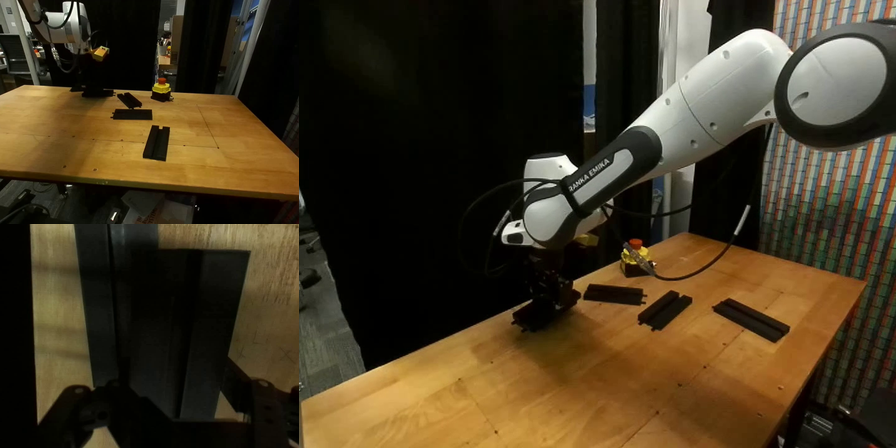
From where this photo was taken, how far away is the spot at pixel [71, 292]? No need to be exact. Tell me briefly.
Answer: 199 millimeters from the camera.
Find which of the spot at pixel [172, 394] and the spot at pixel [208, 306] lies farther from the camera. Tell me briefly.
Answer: It would be the spot at pixel [172, 394].
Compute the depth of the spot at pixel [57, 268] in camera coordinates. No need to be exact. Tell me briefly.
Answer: It's 193 millimeters away.
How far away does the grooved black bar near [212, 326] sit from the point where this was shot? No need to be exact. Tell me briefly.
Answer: About 140 millimeters from the camera.
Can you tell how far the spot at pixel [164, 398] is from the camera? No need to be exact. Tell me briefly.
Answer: I'd estimate 156 millimeters.
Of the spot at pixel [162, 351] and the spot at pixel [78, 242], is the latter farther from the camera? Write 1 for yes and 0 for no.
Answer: 1
